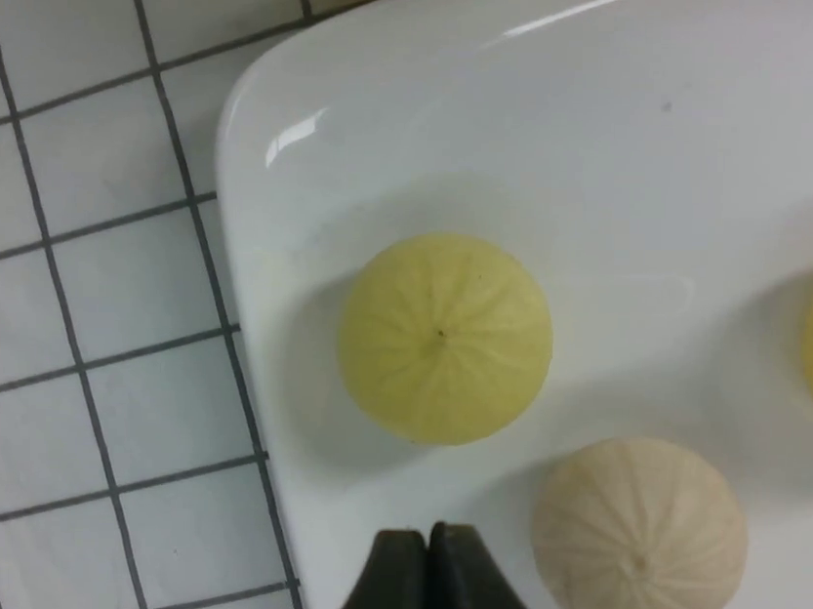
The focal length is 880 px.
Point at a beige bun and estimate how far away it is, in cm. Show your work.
Position in the image: (639, 539)
Opposite edges: (531, 542), (748, 542)
Span in pixels = 748 − 531 = 217 px
Physical span ≈ 5.0 cm
Distance from the camera = focal length × physical span ÷ span in pixels = 880 × 5.0 ÷ 217 = 20.3 cm
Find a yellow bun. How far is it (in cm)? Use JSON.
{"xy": [444, 338], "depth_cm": 20.5}
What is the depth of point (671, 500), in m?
0.202
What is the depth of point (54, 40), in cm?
26.7
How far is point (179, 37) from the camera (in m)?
0.260
